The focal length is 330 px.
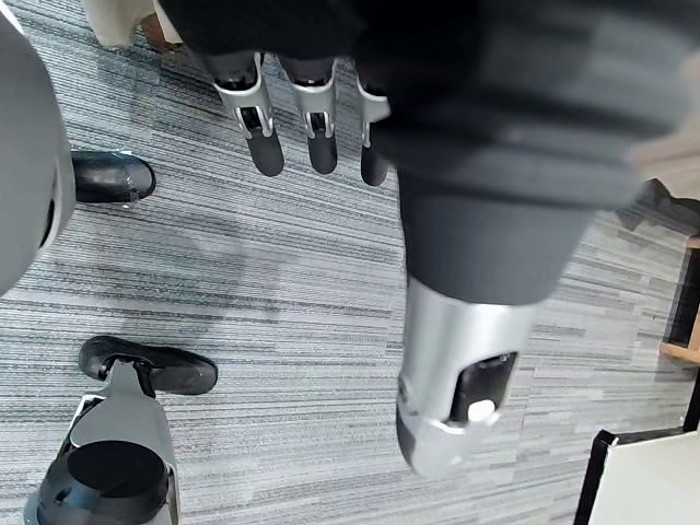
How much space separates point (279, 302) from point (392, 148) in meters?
0.631

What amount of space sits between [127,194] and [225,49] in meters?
0.564

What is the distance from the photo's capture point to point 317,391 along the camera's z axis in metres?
0.728

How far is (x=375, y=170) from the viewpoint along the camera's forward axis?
0.191 m

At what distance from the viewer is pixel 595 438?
3.888 ft

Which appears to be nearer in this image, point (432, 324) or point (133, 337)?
point (432, 324)

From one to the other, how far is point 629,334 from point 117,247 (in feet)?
4.966

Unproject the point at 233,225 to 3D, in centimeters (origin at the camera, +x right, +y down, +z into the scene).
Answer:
(-23.3, -8.7, 61.2)

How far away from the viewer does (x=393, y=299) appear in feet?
2.531

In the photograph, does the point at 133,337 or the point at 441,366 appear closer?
the point at 441,366

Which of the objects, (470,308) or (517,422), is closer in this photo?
(470,308)

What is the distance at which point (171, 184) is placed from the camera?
1.859 ft

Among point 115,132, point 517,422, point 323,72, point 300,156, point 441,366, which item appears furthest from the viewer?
point 517,422

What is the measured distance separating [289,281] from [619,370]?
48.58 inches

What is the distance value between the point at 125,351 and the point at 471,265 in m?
0.654

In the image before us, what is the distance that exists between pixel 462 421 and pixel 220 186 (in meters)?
0.609

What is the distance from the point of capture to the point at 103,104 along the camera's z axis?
512 mm

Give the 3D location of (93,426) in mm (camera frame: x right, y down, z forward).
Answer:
(-235, 136, 292)

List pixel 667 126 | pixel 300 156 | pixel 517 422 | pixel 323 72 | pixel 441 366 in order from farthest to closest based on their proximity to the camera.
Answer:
1. pixel 517 422
2. pixel 300 156
3. pixel 323 72
4. pixel 441 366
5. pixel 667 126

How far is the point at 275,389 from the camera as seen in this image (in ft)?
2.270

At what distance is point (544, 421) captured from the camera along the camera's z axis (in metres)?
1.060

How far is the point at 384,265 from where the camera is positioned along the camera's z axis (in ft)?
2.458

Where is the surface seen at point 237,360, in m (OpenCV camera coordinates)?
(-0.242, 0.174, 0.659)
